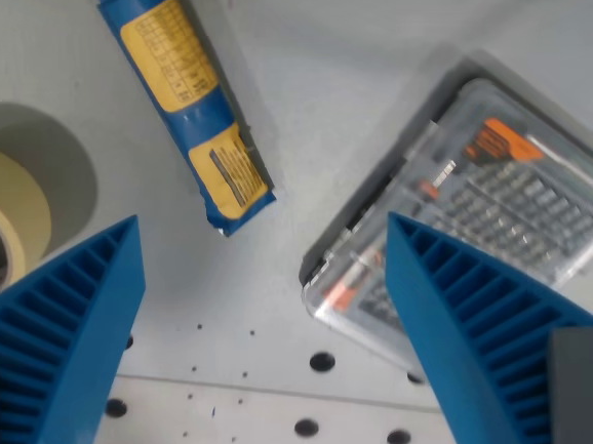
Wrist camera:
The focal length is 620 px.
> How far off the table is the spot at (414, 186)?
Its height is 0.7 inches.
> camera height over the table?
It's 13.8 inches up.
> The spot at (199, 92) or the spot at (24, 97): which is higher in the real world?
It's the spot at (199, 92).
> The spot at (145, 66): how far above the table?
Its height is 1.1 inches.
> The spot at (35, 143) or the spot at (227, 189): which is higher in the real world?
The spot at (227, 189) is higher.
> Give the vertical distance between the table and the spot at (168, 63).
Its height is 1.2 inches.
